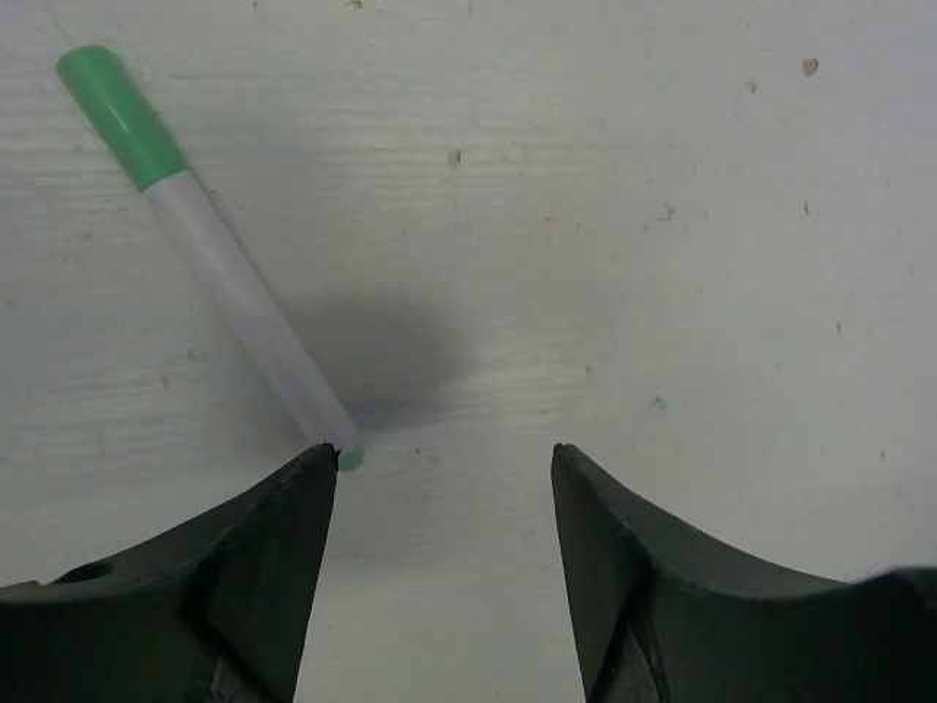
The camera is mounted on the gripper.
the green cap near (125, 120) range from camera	132 millimetres.
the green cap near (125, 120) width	13 millimetres.
